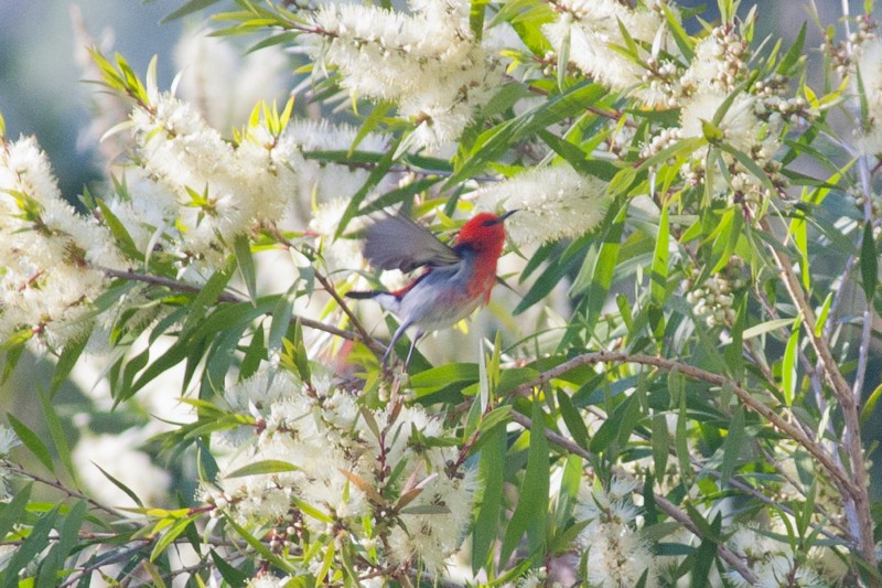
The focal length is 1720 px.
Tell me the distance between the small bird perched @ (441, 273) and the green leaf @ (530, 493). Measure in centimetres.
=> Approximately 15.4cm.
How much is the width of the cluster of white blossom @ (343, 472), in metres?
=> Something like 0.074m.
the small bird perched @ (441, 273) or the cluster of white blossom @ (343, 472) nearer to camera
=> It's the cluster of white blossom.
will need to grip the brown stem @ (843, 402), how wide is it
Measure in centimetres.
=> Probably around 0.9cm.
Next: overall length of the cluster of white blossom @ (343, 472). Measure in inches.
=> Probably 4.6in.
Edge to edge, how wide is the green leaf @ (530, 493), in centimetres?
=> It measures about 1.4cm.
